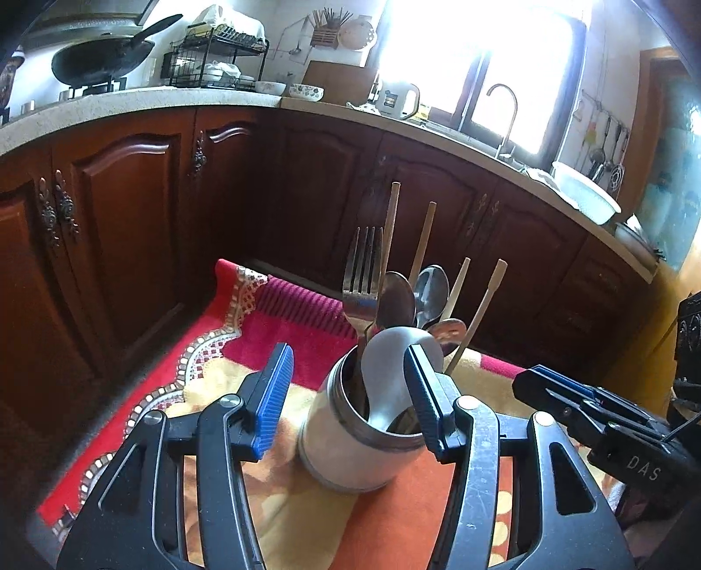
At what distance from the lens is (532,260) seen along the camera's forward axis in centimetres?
81.9

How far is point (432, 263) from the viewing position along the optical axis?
0.964 meters

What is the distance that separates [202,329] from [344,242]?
0.775 metres

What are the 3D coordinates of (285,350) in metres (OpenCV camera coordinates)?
(-0.027, 0.028, 0.115)

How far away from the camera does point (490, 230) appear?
829 mm

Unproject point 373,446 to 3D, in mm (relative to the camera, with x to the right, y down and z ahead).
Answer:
(16, 96, 143)

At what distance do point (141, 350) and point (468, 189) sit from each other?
3.814 ft

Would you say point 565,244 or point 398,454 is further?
point 565,244

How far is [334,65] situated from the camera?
3.588 feet

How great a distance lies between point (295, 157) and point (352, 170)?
0.222 meters

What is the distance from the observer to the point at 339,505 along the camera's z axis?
0.620 ft

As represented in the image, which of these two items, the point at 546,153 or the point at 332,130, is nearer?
the point at 332,130

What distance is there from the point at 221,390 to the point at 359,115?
0.856 metres

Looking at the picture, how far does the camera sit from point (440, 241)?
0.914m

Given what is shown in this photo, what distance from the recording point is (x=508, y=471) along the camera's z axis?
0.771 feet

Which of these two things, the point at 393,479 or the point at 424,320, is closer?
the point at 424,320

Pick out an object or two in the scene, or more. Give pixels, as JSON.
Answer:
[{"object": "pale countertop", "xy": [132, 103]}]

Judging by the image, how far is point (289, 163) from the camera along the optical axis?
0.914 metres
